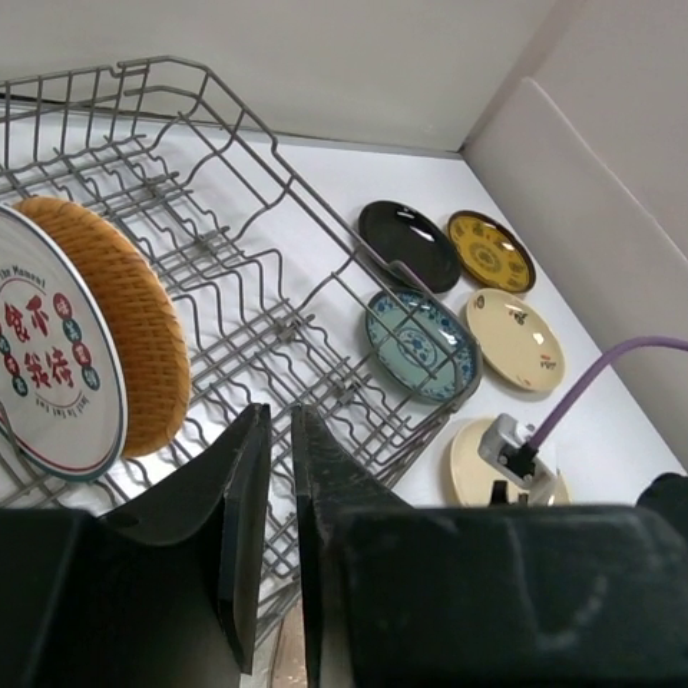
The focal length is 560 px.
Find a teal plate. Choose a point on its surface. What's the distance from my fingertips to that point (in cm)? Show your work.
Where the fingertips would meet: at (278, 413), depth ≈ 14.9 cm
Teal plate: at (409, 359), depth ≈ 60.0 cm
Ahead = object depth - fingertip depth = 60.0 - 14.9 = 45.1 cm
Right of the fingertips ≈ 12.2 cm
Down from the fingertips ≈ -0.9 cm
Straight-line distance = √(ahead² + right² + down²) = √(45.1² + 12.2² + (-0.9)²) = 46.7 cm
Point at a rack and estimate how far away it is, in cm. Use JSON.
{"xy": [148, 142], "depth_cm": 61.2}
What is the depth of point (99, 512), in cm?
38.6
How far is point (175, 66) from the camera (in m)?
0.617
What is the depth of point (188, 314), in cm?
51.2
